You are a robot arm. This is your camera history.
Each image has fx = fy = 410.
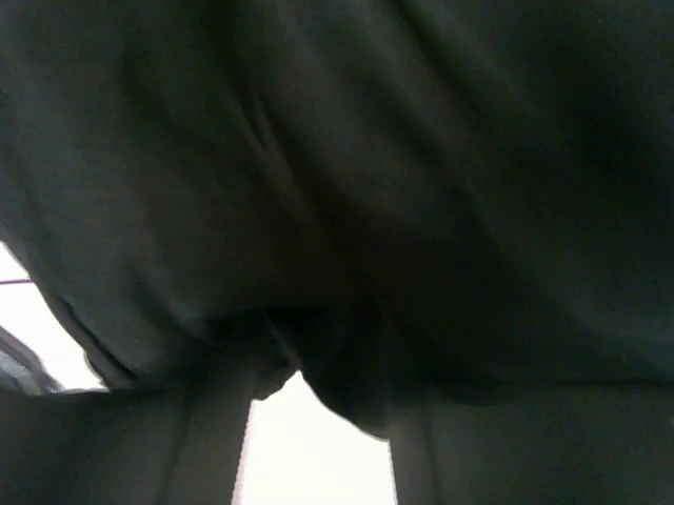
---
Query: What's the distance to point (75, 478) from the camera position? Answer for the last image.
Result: 4.9cm.
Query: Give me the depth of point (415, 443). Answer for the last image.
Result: 7.9cm.
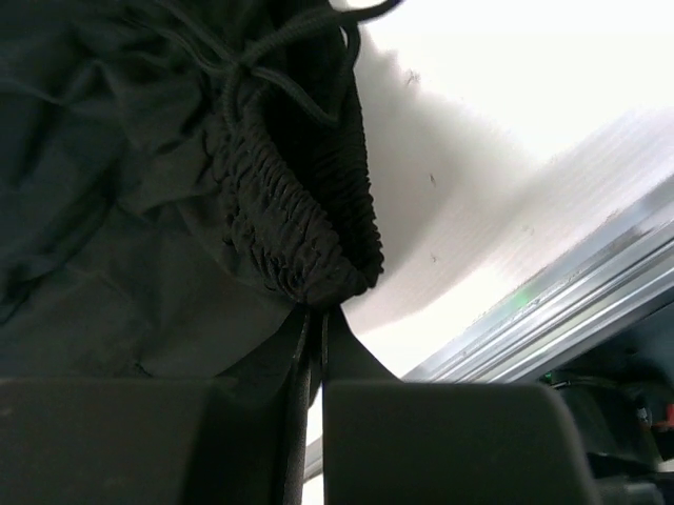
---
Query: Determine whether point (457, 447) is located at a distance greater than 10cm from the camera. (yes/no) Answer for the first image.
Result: No.
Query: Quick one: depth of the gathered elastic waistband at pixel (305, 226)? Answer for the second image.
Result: 14.0cm.
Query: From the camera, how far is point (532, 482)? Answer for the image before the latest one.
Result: 4.0cm.
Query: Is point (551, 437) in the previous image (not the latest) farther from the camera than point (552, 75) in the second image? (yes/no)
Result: No.
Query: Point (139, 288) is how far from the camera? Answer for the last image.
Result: 27.9cm.
